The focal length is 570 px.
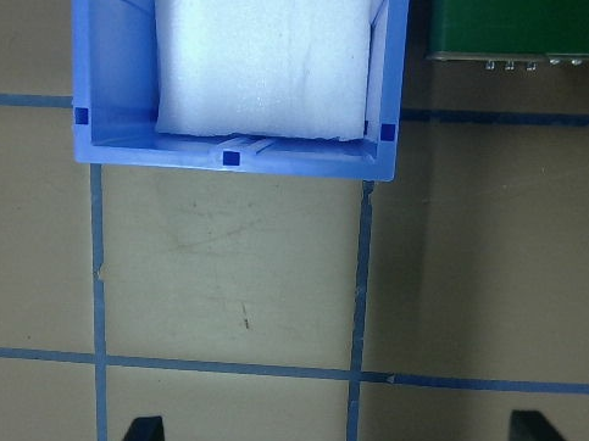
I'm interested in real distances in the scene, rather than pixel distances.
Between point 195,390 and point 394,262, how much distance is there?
0.22m

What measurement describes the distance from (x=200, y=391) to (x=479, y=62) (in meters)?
0.38

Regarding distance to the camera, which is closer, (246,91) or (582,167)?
(246,91)

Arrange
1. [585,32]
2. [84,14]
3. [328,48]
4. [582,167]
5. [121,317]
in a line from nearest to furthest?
[84,14] < [585,32] < [328,48] < [582,167] < [121,317]

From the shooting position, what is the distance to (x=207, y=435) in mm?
538

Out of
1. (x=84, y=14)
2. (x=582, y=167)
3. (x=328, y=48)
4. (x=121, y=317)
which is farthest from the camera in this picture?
(x=121, y=317)

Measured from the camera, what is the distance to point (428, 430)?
0.53 meters

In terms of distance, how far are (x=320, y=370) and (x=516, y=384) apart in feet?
0.58

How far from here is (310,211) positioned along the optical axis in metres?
0.49

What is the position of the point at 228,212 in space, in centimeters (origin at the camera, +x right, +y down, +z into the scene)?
(-5.8, -0.7, 49.8)

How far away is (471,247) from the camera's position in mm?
493

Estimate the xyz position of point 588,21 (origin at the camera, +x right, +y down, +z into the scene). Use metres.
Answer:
(0.200, -0.136, 0.387)

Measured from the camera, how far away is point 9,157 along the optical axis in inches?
19.67

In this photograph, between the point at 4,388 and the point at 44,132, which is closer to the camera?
the point at 44,132

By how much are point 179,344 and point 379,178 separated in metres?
0.28

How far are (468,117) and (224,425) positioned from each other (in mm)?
357

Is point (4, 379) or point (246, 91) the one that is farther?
point (4, 379)

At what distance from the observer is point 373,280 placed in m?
0.50

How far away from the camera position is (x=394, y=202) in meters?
0.49

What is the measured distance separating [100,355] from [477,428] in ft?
1.17

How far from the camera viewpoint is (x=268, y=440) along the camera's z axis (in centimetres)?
53.6

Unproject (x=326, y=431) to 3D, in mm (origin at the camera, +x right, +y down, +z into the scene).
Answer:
(30, 199, 531)

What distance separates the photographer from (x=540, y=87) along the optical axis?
0.47m
